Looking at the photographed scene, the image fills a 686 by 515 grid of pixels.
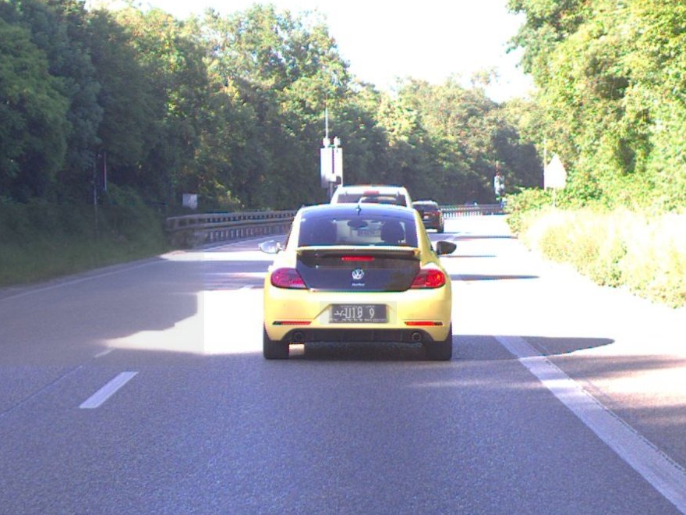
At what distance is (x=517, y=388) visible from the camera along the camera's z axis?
20.8 m

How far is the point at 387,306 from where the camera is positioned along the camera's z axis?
23.7m

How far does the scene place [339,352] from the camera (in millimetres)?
25637

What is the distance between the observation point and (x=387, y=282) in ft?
77.2

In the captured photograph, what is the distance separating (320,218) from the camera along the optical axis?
24272 millimetres

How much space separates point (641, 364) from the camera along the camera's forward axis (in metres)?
24.3

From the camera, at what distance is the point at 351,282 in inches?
925

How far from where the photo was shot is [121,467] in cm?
1484

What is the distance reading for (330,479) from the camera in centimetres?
1433
